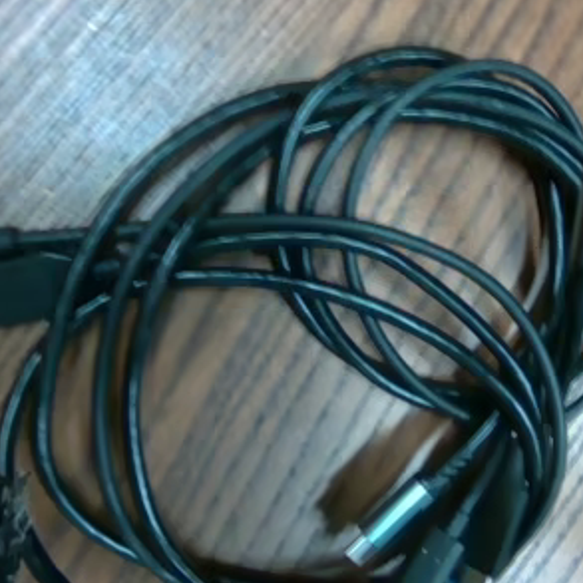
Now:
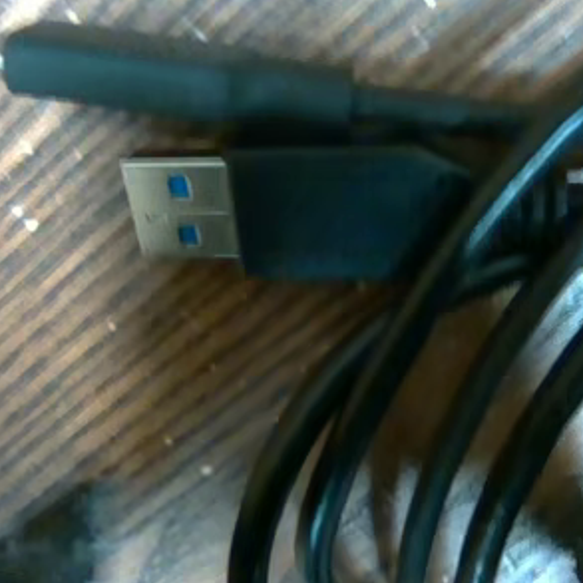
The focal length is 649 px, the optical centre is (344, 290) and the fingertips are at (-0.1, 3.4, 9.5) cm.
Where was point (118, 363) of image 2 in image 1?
out of view
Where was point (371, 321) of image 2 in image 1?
[48, 337]
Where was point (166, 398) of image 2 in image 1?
out of view
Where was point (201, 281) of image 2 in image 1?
out of view
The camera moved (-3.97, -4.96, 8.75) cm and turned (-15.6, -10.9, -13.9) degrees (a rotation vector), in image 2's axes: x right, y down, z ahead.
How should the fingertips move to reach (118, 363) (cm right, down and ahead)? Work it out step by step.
Match in image 1: out of view, so can't triangulate
Depth by eye ≈ 8.8 cm
Right of the camera = (x - centre x) × depth / focal length = (118 - 344) × 8.8 / 649 = -3.1 cm
Down from the camera = (y - centre y) × depth / focal length = (363 - 290) × 8.8 / 649 = 1.0 cm
Offset = (right, down, depth) - fingertips = (-3.1, 1.0, 8.8) - (-0.1, 3.4, 9.5) = (-3.0, -2.4, -0.7) cm
Between the fingers? no
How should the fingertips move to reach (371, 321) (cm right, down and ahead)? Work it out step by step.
Match in image 1: (48, 337)
Lens distortion: small
Without the rotation = (48, 337) rotated by (15.6, 10.9, 13.9) degrees = (198, 106)
Disparity in y = 106 - 321 = -215 px
Pixels from centre = 106 - 290 = -184 px
Depth = (focal length × move down - pixels from centre × move ahead) / disparity = (649 × (-4.96) - (-184) × 8.75) / (-215) = (-3219.04 - (-1610)) / (-215) = -1609.04 / (-215) = 7.5 cm
Right of the camera = (x - centre x) × depth / focal length = (371 - 344) × 7.5 / 649 = 0.3 cm
Down from the camera = (y - centre y) × depth / focal length = (321 - 290) × 7.5 / 649 = 0.4 cm
Offset = (right, down, depth) - fingertips = (0.3, 0.4, 7.5) - (-0.1, 3.4, 9.5) = (0.4, -3.0, -2.0) cm
Between the fingers? no
